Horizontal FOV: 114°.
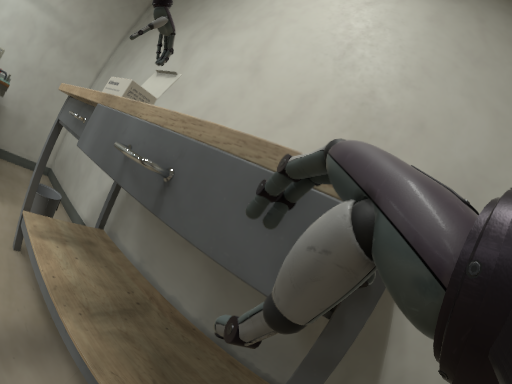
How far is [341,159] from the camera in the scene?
0.346ft

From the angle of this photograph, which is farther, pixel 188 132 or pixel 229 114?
pixel 229 114

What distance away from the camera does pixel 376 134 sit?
0.921m

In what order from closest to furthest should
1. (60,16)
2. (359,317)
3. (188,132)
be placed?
1. (359,317)
2. (188,132)
3. (60,16)

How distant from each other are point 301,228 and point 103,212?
1.467 meters

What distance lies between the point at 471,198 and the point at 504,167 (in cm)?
21.5

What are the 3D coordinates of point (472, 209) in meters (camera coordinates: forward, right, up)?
(0.062, 0.070, -0.006)

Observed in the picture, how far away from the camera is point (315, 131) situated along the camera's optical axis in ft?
3.399

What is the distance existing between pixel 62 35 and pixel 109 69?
0.691 metres

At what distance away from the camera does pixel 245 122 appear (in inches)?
47.31

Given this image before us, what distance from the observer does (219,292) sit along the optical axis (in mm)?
1024

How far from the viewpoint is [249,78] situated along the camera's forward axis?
1275 mm

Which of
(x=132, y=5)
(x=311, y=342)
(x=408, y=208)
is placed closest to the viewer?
(x=408, y=208)

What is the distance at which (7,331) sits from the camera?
1.639ft

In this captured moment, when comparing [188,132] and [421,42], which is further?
[421,42]

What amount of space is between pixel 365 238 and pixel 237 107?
1261 millimetres

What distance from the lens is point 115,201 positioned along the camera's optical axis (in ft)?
4.886

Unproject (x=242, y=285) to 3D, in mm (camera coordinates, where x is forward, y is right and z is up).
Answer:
(991, -55, -378)

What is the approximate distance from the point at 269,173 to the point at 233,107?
1.076 metres

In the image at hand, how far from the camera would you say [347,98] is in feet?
3.319

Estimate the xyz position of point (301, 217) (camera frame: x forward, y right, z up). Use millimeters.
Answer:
(249, 45, -25)

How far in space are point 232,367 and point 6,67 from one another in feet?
9.862

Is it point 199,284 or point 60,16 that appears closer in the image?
point 199,284
